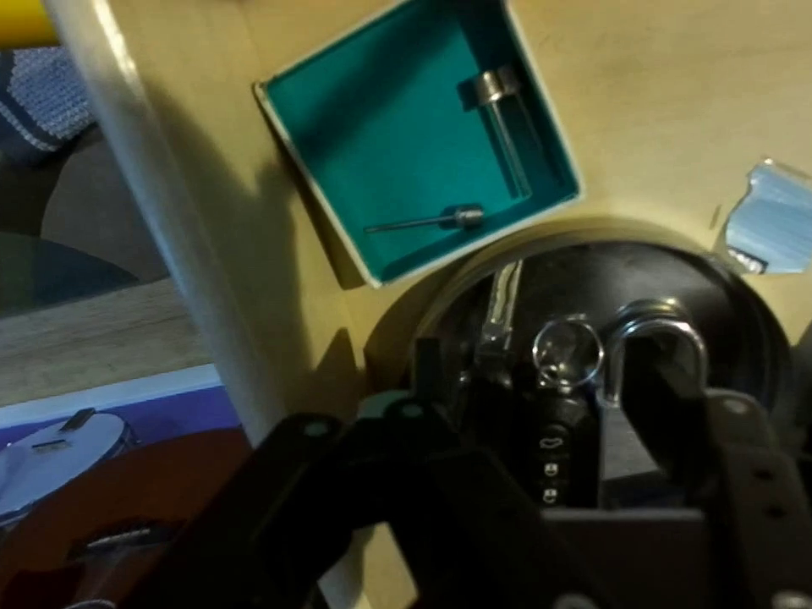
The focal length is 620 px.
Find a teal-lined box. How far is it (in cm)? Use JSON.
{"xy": [384, 151], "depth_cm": 18.7}
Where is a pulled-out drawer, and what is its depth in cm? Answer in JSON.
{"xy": [688, 100], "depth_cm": 17.7}
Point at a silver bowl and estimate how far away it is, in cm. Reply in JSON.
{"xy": [594, 271], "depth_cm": 19.7}
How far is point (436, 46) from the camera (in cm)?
17.2
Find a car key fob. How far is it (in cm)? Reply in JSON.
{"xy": [553, 449], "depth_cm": 20.3}
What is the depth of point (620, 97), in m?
0.178
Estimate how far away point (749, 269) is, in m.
0.193
